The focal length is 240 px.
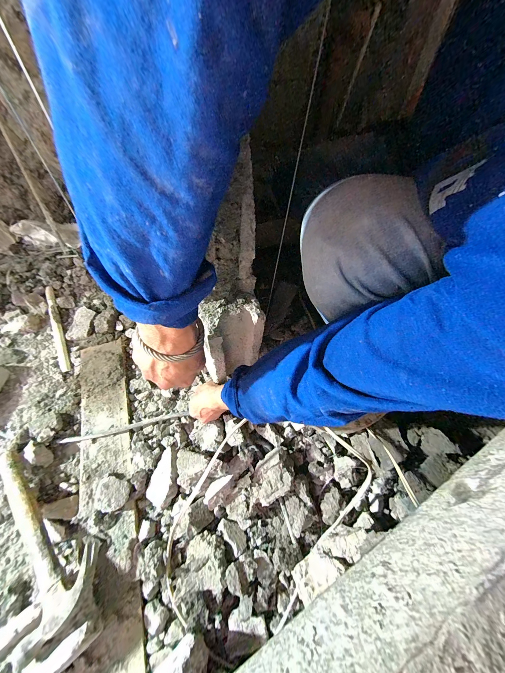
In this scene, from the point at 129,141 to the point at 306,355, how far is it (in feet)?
0.682

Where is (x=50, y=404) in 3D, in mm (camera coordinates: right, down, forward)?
(-476, 160, 576)

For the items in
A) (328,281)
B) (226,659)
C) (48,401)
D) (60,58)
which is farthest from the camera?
(48,401)

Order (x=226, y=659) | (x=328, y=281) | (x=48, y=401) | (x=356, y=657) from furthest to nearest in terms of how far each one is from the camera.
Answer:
(x=48, y=401) > (x=226, y=659) > (x=328, y=281) > (x=356, y=657)

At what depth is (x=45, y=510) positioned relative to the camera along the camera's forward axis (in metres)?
0.459

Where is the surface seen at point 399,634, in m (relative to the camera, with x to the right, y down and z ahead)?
(0.042, 0.085, 0.070)

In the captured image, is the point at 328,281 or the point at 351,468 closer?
the point at 328,281

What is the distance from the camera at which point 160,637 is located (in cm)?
38.3

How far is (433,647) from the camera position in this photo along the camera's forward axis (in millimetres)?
63

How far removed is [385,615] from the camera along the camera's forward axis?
0.077m

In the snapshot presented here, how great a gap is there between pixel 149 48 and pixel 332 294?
0.212m

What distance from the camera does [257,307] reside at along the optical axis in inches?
14.04

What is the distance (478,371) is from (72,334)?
0.788 metres

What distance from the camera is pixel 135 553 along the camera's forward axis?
424mm

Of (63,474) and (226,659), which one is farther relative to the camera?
(63,474)

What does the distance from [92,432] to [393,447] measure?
621mm

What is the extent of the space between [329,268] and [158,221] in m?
0.154

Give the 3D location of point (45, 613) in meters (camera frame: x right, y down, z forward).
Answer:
(-0.301, 0.403, 0.354)

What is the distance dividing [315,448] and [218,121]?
54.8 cm

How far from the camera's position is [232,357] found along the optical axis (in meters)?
0.463

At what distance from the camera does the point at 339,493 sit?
478mm

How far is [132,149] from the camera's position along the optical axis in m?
0.108

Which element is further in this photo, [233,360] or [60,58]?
[233,360]
